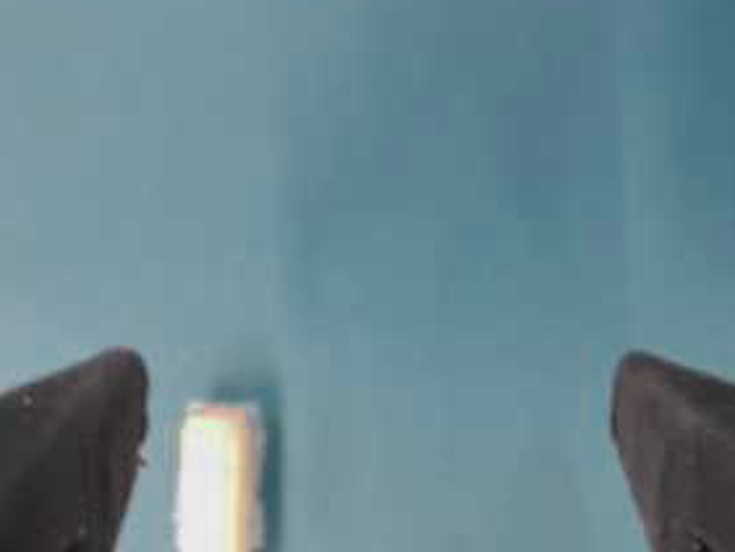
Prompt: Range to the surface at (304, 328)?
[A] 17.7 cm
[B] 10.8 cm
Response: A

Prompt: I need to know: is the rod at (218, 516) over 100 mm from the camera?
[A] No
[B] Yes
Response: B

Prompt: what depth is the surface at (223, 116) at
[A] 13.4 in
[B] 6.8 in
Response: B

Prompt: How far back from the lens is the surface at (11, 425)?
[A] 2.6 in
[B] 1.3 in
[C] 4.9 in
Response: C

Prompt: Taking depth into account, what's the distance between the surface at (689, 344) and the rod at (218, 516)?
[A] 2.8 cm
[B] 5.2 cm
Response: B

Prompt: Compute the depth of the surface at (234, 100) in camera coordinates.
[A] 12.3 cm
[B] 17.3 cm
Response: B

